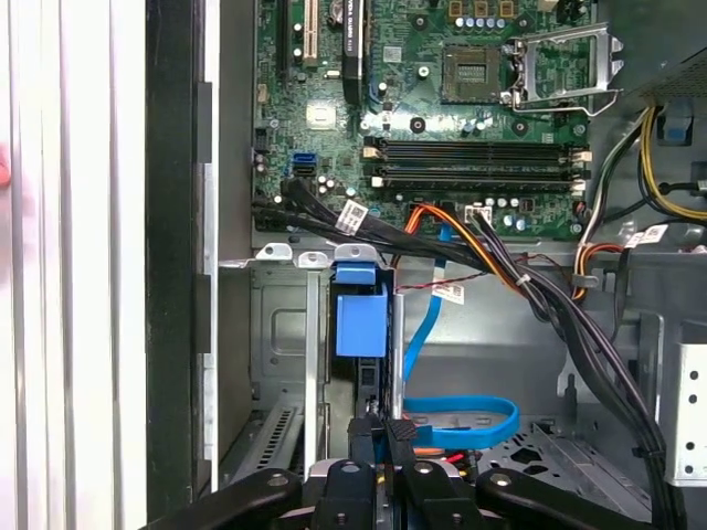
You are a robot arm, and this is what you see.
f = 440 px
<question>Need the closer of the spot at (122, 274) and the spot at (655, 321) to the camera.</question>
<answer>spot at (655, 321)</answer>
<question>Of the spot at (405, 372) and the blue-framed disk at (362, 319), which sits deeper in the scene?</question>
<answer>spot at (405, 372)</answer>
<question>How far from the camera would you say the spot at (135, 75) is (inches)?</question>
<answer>13.5</answer>
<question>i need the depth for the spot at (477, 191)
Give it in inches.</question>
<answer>12.4</answer>
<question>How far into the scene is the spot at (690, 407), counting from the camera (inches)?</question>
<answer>7.1</answer>
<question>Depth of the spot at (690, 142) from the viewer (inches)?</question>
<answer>13.0</answer>
